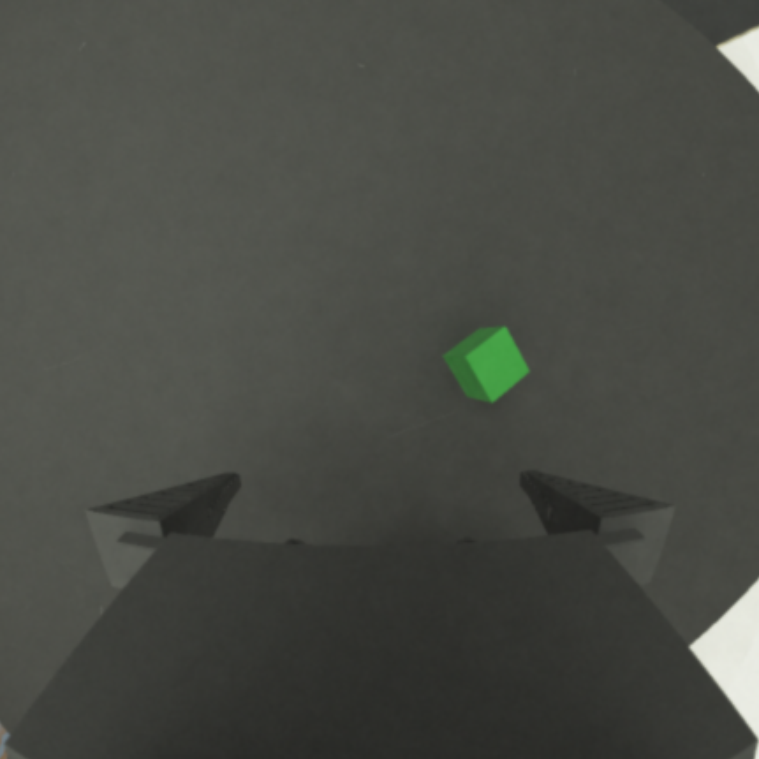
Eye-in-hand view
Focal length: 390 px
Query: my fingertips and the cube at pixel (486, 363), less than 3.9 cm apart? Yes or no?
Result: No.
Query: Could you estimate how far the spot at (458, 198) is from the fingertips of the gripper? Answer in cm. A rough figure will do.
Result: About 16 cm.
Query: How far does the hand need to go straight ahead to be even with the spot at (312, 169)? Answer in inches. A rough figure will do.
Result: About 3 in.
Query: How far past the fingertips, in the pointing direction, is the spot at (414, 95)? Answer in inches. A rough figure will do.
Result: About 4 in.
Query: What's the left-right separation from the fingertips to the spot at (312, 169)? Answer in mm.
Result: Left: 35 mm.
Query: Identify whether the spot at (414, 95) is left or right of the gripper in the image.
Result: Right.
